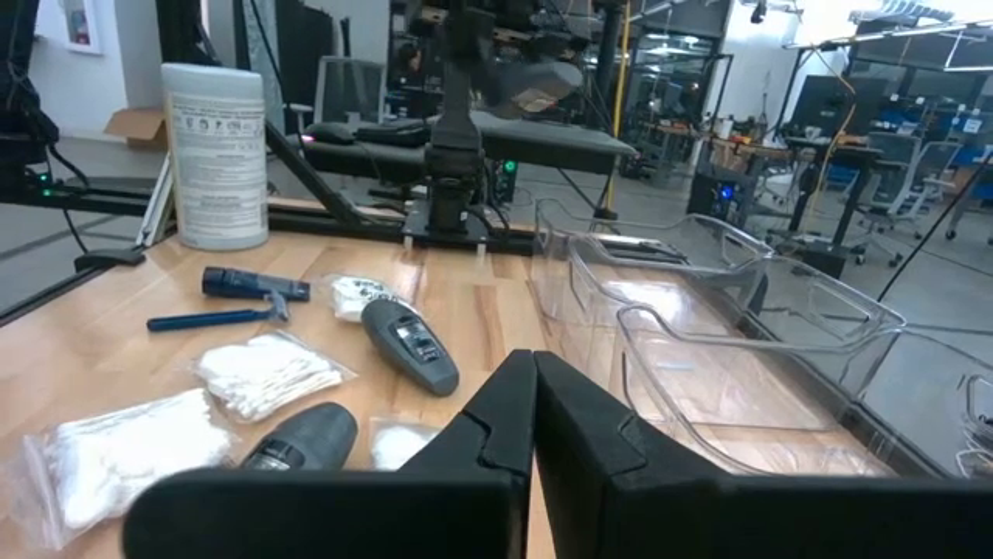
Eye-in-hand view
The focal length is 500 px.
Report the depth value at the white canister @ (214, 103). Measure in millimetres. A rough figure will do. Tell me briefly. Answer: It's about 560mm away.
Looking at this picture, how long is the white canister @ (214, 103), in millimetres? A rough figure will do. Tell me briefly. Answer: 209mm or so.
